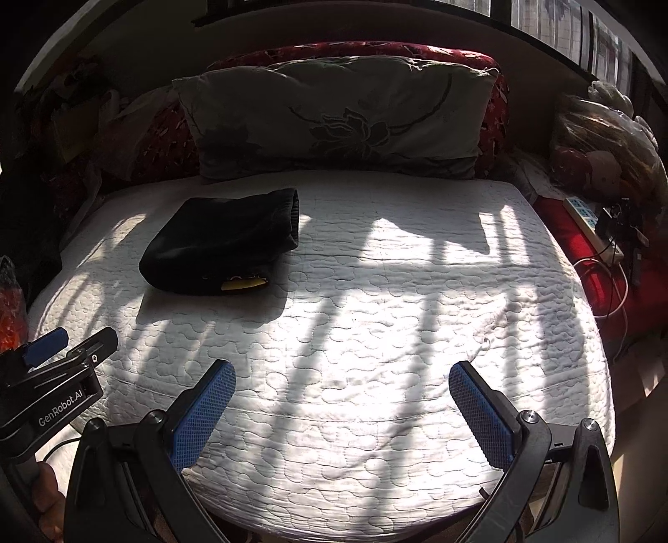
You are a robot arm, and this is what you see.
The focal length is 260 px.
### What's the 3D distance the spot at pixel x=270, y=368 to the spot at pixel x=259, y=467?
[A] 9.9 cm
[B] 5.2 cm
[A]

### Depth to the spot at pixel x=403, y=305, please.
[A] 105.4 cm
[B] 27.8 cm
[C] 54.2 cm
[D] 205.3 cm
[B]

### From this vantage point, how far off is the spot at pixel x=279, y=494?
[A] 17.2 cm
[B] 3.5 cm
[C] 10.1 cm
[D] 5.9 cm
[A]

